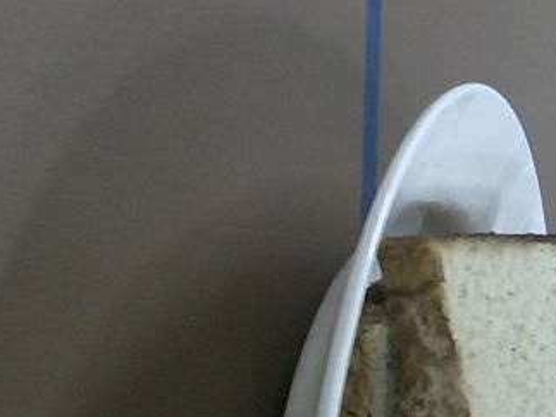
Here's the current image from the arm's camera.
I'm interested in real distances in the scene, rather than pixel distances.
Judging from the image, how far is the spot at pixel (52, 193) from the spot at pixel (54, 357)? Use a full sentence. Taking depth into account, the spot at pixel (52, 193) and the spot at pixel (54, 357) are 32 millimetres apart.
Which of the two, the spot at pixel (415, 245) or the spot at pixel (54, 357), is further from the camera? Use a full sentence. Depth comparison of the spot at pixel (415, 245) and the spot at pixel (54, 357): the farther is the spot at pixel (415, 245).
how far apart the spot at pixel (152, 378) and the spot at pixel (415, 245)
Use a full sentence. The 3D distance between the spot at pixel (152, 378) and the spot at pixel (415, 245) comes to 68 millimetres.
